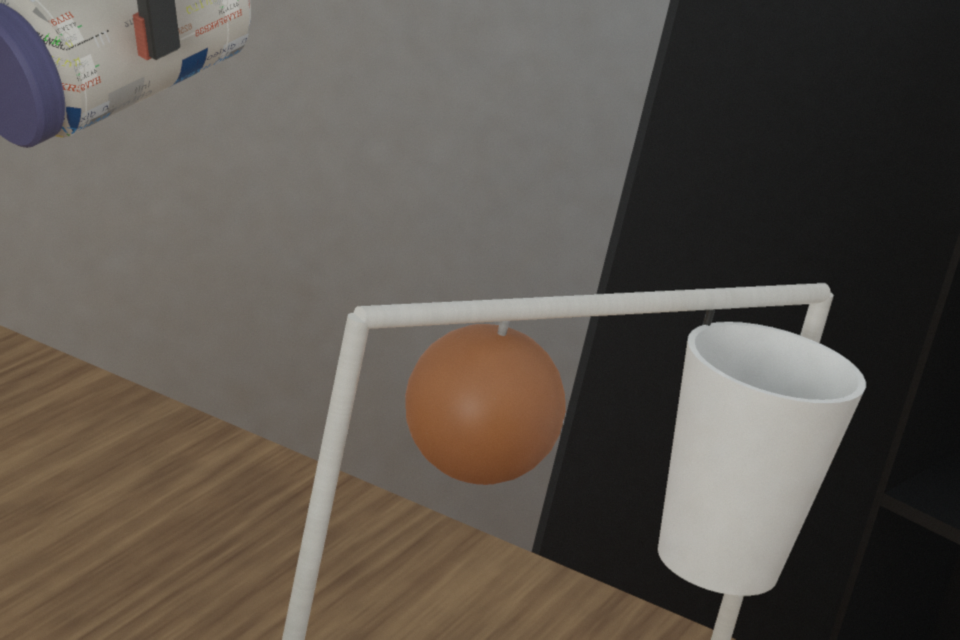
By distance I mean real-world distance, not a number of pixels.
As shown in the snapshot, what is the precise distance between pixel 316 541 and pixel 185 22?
253mm

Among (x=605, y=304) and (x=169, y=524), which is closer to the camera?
(x=605, y=304)

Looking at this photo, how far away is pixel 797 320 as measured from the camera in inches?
81.35

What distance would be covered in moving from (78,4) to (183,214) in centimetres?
200.2

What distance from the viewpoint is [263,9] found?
2786 millimetres

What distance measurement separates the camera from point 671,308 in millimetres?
881

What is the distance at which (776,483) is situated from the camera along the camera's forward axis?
86.6 cm

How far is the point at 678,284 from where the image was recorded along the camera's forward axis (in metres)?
1.979

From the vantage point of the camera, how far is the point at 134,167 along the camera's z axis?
112.31 inches

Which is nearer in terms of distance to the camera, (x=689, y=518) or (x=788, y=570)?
(x=689, y=518)

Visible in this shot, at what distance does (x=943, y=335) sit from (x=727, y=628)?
4.065 ft

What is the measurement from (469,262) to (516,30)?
0.347 metres

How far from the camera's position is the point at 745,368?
3.012 feet

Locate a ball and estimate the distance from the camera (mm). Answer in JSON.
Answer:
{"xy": [485, 404], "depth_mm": 822}

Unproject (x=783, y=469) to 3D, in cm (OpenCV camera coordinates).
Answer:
(12.6, 6.2, 86.2)

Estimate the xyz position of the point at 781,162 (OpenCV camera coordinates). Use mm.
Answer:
(287, -150, 1969)

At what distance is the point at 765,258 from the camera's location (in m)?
2.012

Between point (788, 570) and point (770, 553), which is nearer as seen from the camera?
point (770, 553)
